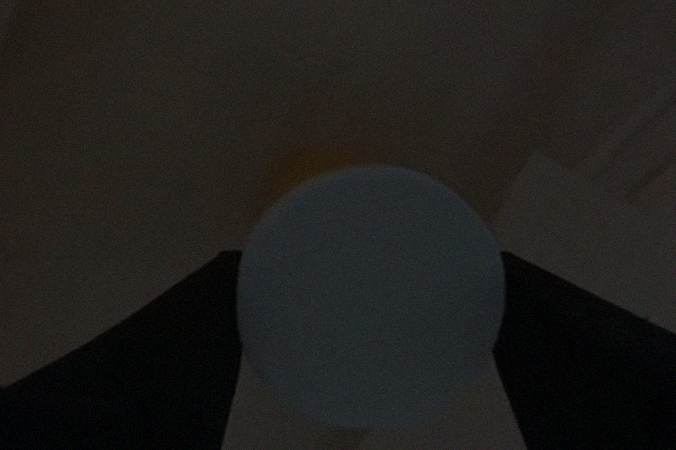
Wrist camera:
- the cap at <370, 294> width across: 4cm.
